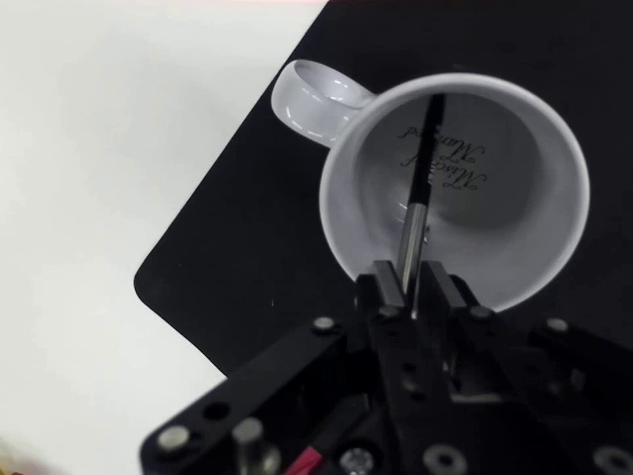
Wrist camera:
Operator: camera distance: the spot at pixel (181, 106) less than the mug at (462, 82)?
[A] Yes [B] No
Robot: [B] No
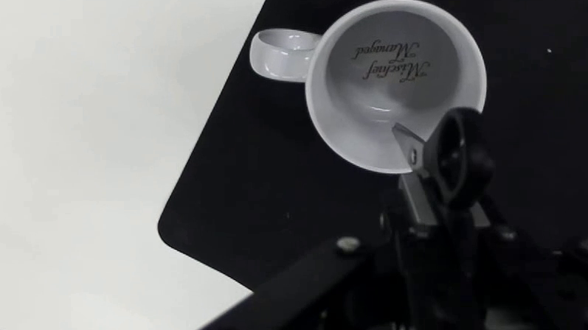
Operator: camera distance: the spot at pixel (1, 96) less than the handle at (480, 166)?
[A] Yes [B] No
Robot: [B] No
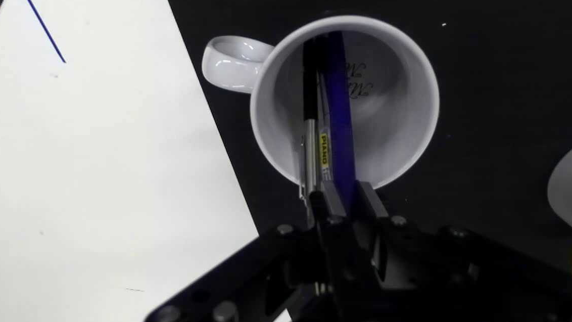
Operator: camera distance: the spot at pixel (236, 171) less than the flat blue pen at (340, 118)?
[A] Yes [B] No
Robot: [B] No
